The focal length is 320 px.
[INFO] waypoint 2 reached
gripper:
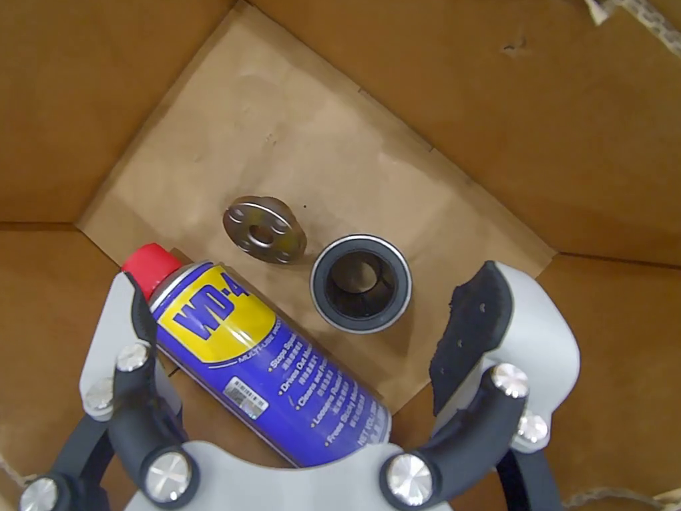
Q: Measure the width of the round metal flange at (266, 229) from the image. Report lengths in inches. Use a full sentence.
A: A gripper closing on the round metal flange at (266, 229) needs an opening of about 2.3 inches.
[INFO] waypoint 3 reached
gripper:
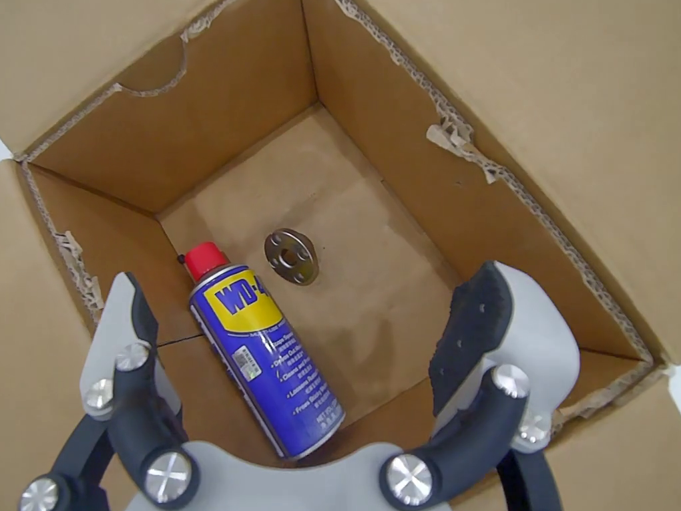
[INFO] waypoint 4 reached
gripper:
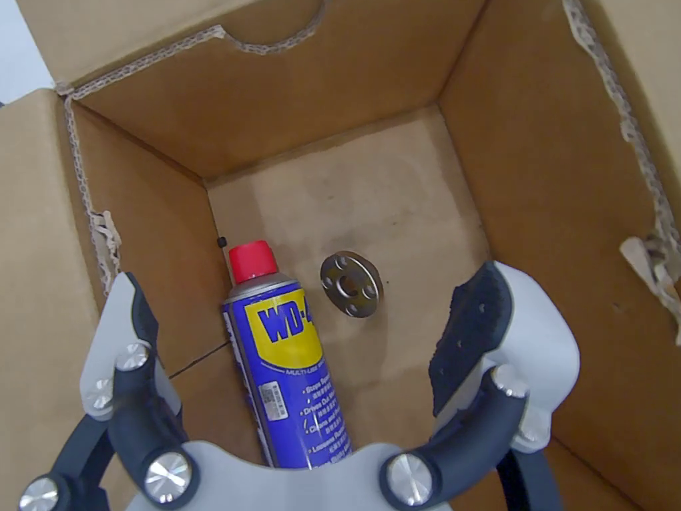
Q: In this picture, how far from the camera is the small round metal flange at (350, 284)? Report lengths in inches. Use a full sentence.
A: From the lens, the small round metal flange at (350, 284) is about 9.8 inches away.
